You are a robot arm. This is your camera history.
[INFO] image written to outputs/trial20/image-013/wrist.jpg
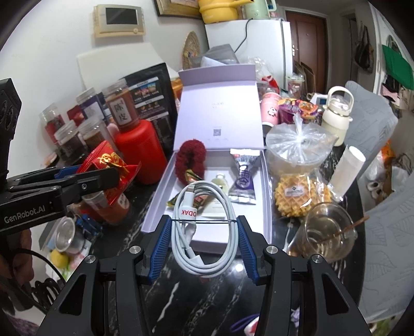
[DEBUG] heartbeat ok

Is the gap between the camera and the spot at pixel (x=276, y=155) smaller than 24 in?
Yes.
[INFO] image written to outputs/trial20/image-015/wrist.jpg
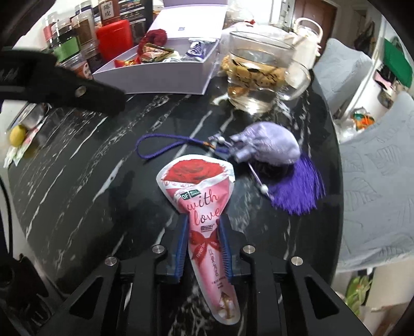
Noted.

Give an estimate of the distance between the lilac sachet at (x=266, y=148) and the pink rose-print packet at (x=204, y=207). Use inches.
Approximately 3.0 in.
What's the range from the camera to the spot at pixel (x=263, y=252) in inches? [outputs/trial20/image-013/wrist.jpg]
Approximately 3.0 in.
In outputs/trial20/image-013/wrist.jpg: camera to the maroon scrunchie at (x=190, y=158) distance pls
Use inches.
Approximately 13.9 in.
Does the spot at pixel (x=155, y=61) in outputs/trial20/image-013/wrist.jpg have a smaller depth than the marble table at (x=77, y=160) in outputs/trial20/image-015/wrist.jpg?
No.
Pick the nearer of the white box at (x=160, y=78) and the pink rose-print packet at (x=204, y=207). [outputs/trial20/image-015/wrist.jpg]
The pink rose-print packet.
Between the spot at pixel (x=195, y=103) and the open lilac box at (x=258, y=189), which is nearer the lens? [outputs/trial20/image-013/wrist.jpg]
The open lilac box at (x=258, y=189).
